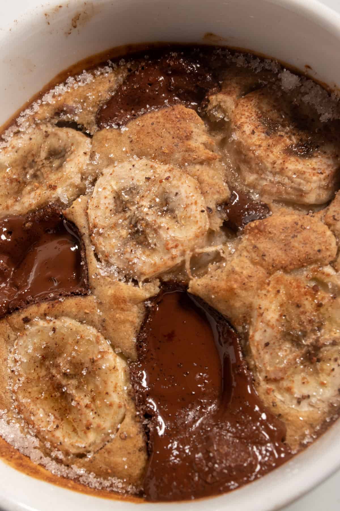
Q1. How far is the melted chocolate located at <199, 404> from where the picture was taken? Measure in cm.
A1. 16.8 cm

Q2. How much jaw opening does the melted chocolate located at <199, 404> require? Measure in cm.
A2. 2.8 cm

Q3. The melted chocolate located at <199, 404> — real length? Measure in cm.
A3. 5.1 cm

